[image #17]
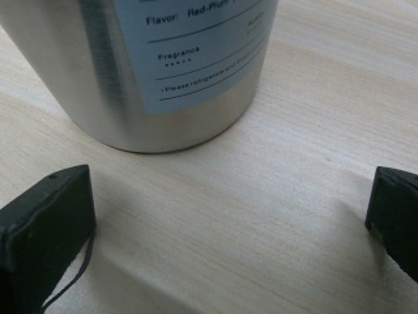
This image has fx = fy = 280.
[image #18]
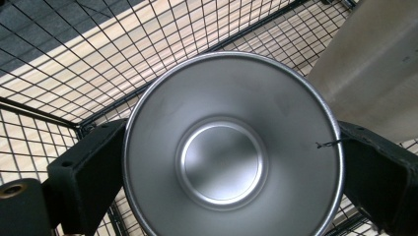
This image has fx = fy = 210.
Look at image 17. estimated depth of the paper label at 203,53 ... 3 inches
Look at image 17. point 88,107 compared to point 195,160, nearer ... point 88,107
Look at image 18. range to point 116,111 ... 9 inches
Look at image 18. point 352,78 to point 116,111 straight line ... 8 inches
